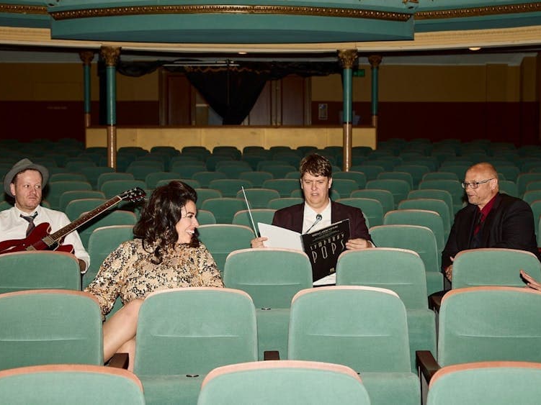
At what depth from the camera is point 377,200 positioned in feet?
24.4

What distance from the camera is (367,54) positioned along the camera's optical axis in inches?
668

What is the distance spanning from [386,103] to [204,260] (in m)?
20.2

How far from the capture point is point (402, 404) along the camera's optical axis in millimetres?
3184

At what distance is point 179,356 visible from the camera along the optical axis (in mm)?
3384

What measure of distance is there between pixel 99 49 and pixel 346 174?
6.32 meters

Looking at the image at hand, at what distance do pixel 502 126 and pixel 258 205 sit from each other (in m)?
17.1

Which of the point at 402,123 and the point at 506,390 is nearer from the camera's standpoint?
the point at 506,390

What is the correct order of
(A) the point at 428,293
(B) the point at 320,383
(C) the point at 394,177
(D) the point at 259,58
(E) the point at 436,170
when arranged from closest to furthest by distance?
(B) the point at 320,383, (A) the point at 428,293, (C) the point at 394,177, (E) the point at 436,170, (D) the point at 259,58

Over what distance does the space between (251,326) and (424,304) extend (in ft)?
4.98

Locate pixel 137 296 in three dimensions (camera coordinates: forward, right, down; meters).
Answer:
(3.95, -0.70, 0.50)

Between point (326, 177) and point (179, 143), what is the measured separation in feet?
43.6

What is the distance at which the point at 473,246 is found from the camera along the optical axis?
5381 mm

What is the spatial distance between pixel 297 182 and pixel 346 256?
4.90m

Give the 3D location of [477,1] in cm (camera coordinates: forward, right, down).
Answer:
(1236, 344, -336)

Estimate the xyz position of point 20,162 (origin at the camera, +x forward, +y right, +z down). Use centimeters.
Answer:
(513, -171, -27)

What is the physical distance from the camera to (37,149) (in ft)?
52.0

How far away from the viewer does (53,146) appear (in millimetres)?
17106

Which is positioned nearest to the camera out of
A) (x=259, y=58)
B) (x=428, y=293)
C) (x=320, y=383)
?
(x=320, y=383)

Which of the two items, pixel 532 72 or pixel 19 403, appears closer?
pixel 19 403

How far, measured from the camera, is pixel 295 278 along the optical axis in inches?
173

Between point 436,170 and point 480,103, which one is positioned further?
point 480,103

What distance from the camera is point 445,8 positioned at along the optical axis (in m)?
12.6
